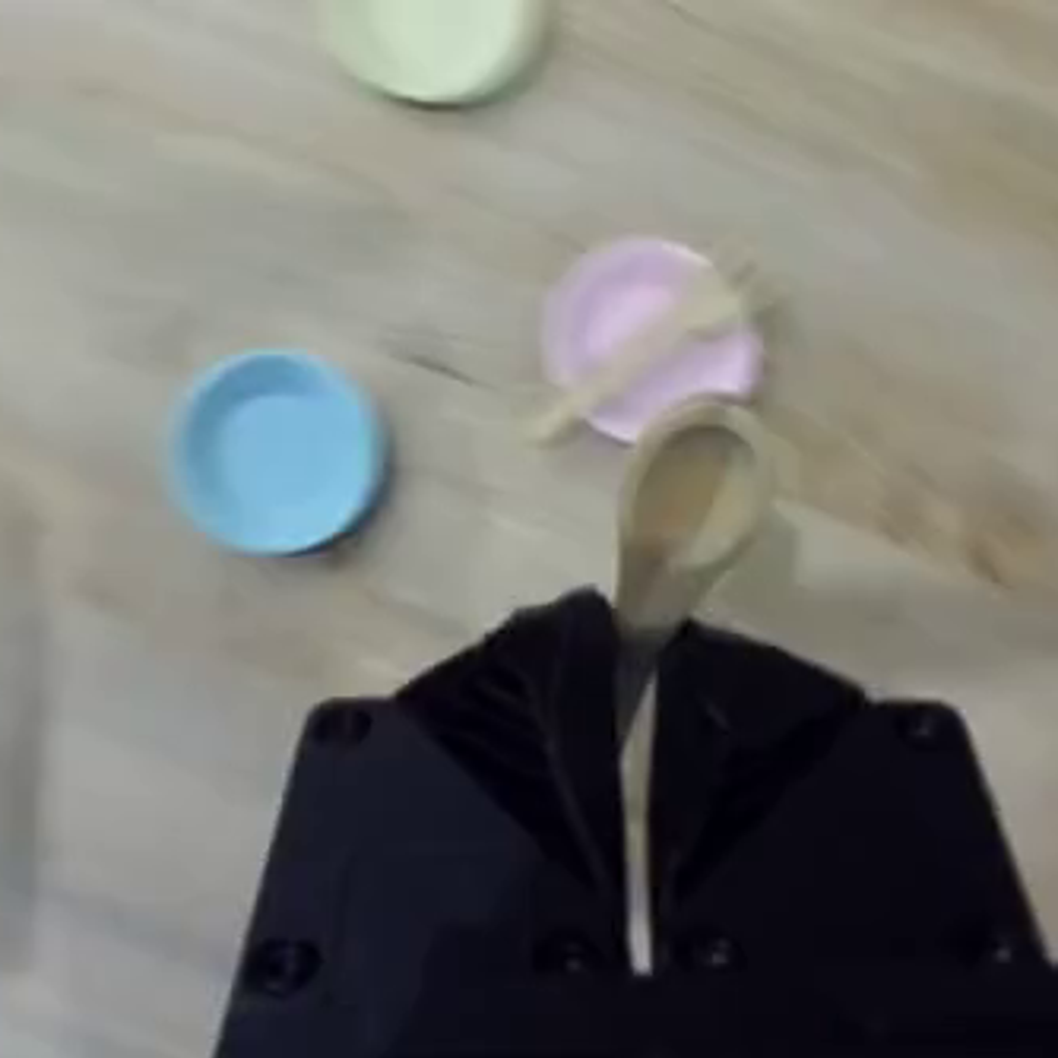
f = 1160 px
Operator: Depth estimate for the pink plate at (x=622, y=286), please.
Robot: Approx. 44.8 centimetres.
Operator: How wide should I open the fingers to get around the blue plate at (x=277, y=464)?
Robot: Approx. 8.0 centimetres.
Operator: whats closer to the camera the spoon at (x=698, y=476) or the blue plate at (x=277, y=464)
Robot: The spoon.
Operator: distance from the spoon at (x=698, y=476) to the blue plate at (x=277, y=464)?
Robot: Approx. 28.6 centimetres.
